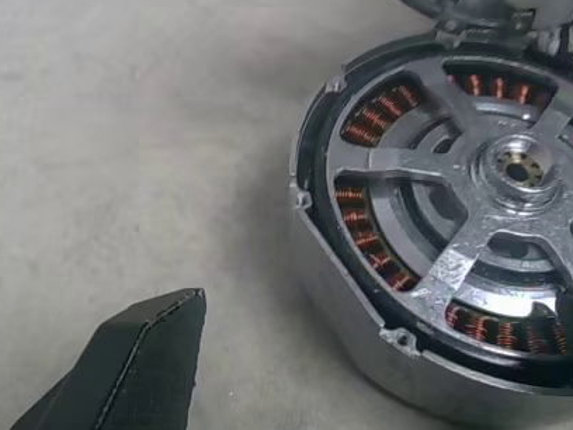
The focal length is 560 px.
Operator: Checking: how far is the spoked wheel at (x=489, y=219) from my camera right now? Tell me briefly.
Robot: 11.1 cm from the camera.
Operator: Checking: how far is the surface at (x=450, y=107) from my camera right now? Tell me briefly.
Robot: 13.0 cm from the camera.
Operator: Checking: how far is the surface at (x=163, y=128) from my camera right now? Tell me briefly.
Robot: 16.0 cm from the camera.
